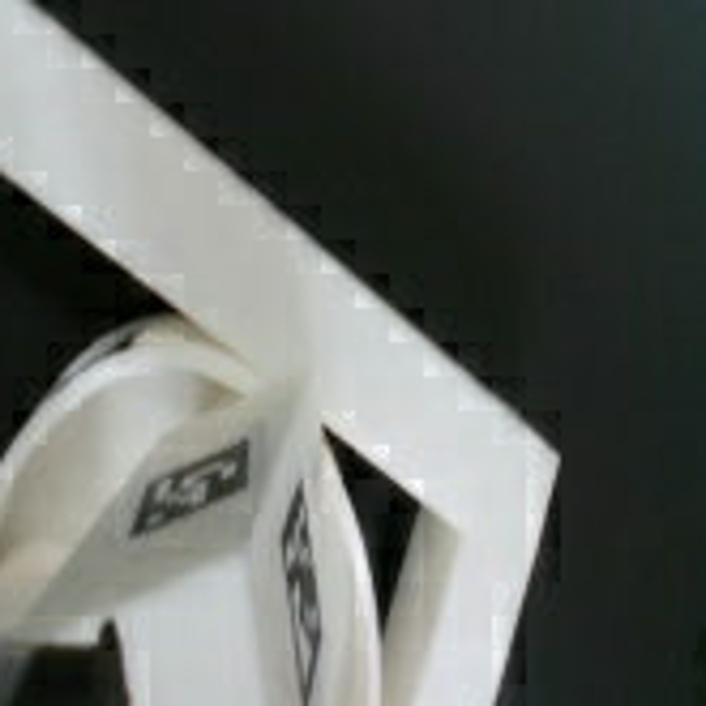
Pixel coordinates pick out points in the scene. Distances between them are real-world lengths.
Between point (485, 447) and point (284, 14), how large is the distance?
0.270 feet

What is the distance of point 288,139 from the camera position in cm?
18.2

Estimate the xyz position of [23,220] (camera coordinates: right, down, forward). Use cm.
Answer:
(-8.3, -1.9, 17.1)

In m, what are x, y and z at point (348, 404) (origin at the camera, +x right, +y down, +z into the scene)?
(-0.001, 0.007, 0.160)

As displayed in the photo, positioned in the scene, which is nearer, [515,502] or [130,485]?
[130,485]

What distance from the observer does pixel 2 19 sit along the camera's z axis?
0.453 feet

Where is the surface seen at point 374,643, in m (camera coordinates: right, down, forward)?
(0.005, 0.040, 0.168)

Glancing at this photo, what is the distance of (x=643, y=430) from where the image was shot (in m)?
0.210

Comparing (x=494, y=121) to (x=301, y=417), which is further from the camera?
(x=494, y=121)

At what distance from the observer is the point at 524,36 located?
0.191 metres

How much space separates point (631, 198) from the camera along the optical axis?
20.2cm

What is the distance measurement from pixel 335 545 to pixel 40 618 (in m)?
0.075

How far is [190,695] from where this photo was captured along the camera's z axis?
96 millimetres

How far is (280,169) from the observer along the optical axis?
0.597ft

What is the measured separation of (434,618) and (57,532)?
0.313 ft

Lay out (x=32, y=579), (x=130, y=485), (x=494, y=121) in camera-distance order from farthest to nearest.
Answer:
(x=494, y=121), (x=32, y=579), (x=130, y=485)

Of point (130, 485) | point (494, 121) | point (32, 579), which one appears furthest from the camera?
point (494, 121)

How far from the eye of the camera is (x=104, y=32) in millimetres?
171

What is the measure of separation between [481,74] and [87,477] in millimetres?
122

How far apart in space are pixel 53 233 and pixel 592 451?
0.158 meters

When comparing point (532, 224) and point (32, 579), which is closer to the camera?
point (32, 579)

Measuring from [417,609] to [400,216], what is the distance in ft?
0.201

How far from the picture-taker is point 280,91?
180mm
